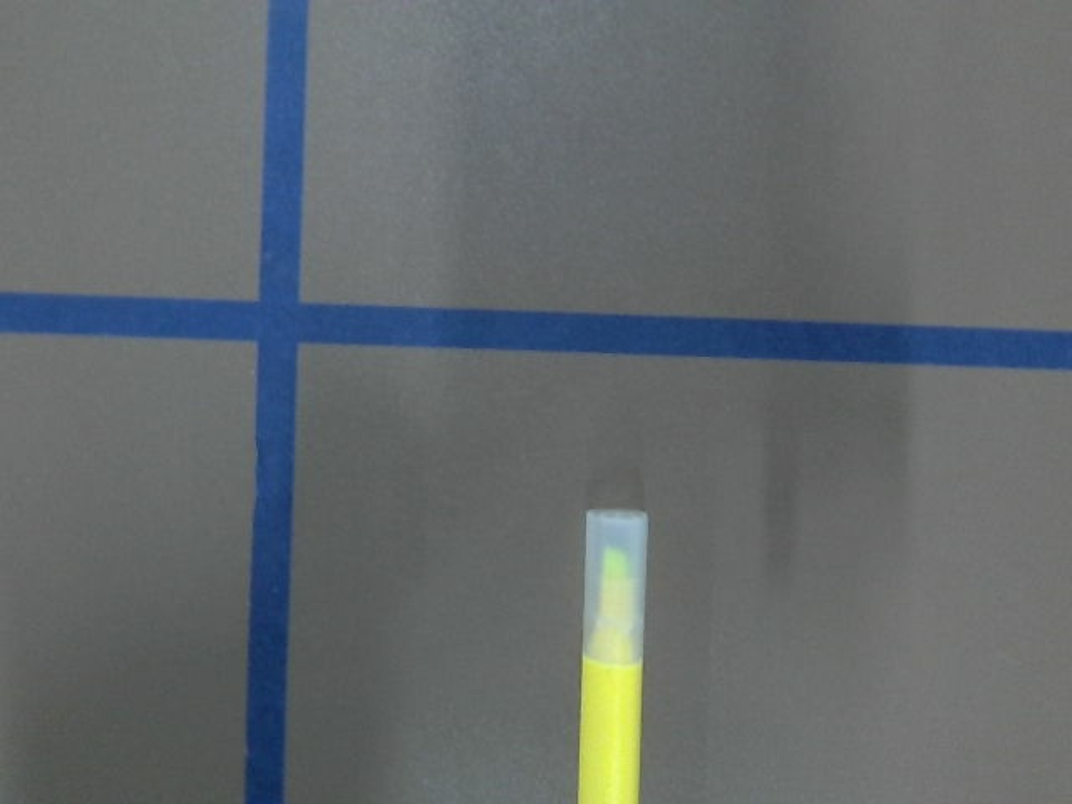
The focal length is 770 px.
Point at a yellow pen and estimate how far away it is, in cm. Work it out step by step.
Location: (615, 543)
Opposite edges: (583, 656), (642, 658)
Apparent size = sqrt((642 - 583)^2 + (658 - 656)^2) = 59 px
Physical size ≈ 1.5 cm
Depth = focal length * physical size / apparent size = 770 * 1.5 / 59 = 19.6 cm
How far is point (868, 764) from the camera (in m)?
0.204
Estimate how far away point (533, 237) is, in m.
0.197
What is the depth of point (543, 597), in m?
0.200
